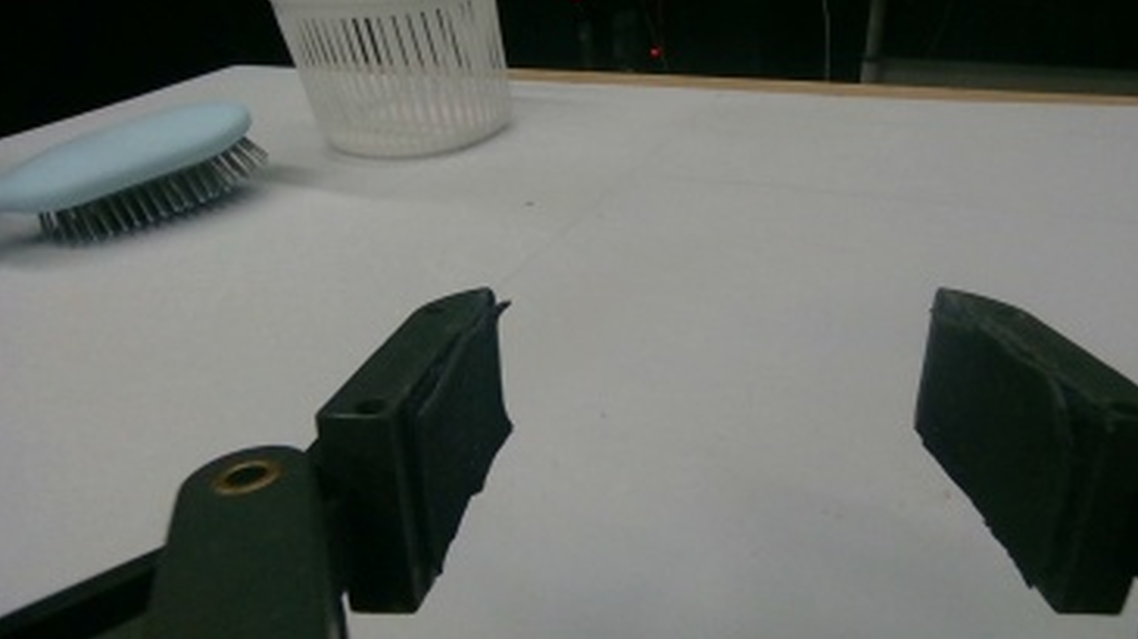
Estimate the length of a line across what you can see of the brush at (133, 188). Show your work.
Real span ~ 5.3 cm
Edge pixels: (116, 127), (145, 226)
Span in pixels = sqrt((145 - 116)**2 + (226 - 127)**2) = 103 px
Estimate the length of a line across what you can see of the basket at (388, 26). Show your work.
Real span ~ 11.8 cm
Edge pixels: (293, 64), (496, 34)
Span in pixels = sqrt((496 - 293)**2 + (64 - 34)**2) = 205 px
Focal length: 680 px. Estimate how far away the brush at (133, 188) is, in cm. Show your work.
Distance = focal length * real span / span in pixels = 680 * 5.3 / 103 = 35.0 cm
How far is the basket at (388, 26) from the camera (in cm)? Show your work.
Distance = focal length * real span / span in pixels = 680 * 11.8 / 205 = 39.1 cm
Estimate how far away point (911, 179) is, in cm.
32.8
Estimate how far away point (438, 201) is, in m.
0.352
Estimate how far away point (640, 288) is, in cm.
26.6
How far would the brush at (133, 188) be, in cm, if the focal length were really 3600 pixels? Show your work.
Distance = focal length * real span / span in pixels = 3600 * 5.3 / 103 = 185.2 cm
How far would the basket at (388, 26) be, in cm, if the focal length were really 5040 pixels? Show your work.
Distance = focal length * real span / span in pixels = 5040 * 11.8 / 205 = 290.1 cm
